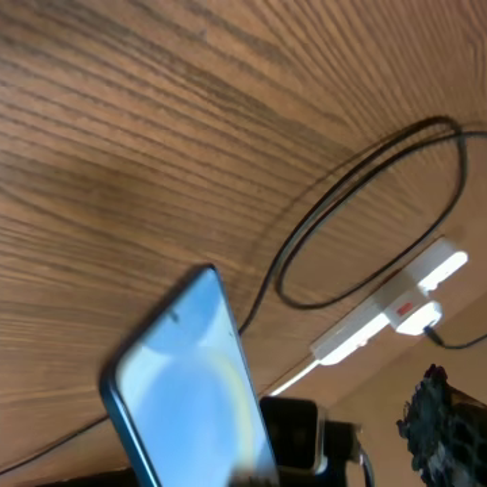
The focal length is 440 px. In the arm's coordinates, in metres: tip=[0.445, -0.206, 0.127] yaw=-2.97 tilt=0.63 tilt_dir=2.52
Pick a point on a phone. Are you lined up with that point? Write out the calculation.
Phone: pixel (175, 383)
Spot straight below the gripper: (52, 93)
Gap right in the picture ≈ 0.002 m
Gap up in the picture ≈ -0.048 m
Picture right, in the arm's axes = (cos(yaw), sin(yaw)) = (cos(-2.97), sin(-2.97)) = (-0.985, -0.171)
Picture up, in the arm's axes = (-sin(yaw), cos(yaw)) = (0.171, -0.985)
Move = gap right · picture right + gap up · picture up = 0.002 · (-0.985, -0.171) + (-0.048) · (0.171, -0.985) = (-0.010, 0.047) m
Target = tip + move = (0.445, -0.206) + (-0.010, 0.047) = (0.435, -0.159) m
Distance to move = √((-0.010)² + 0.047²) = 0.048 m
Lined up (within 0.02 m)? 0.048 ≥ 0.02, so no
